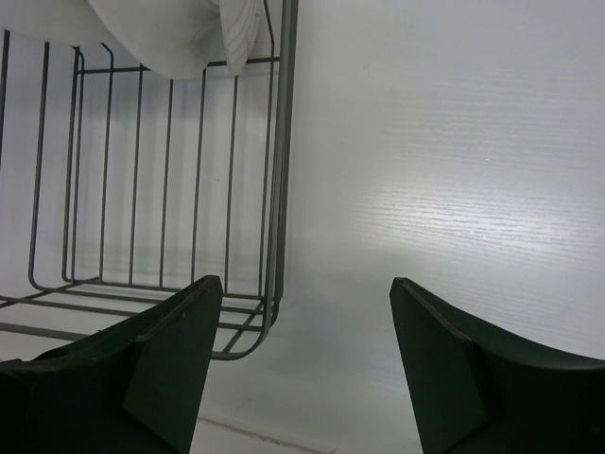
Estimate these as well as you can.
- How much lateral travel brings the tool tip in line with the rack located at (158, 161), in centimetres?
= left by 13.3
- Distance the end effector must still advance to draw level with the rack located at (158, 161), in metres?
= 0.189
